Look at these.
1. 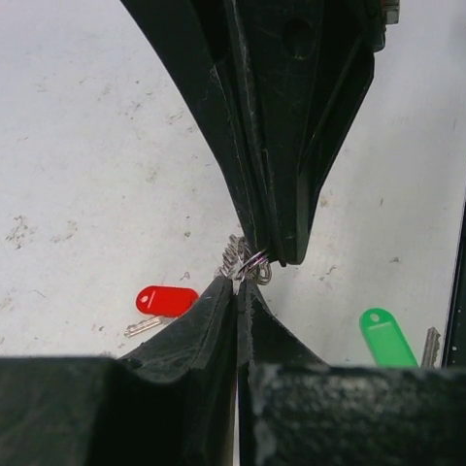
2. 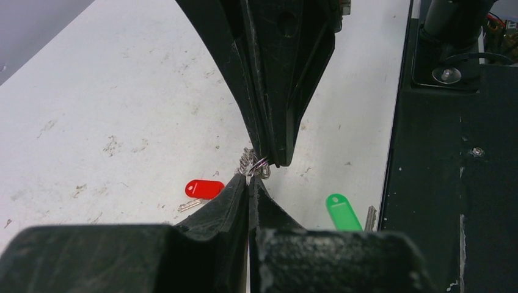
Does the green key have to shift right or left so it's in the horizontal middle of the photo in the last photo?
left
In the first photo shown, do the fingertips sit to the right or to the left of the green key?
left
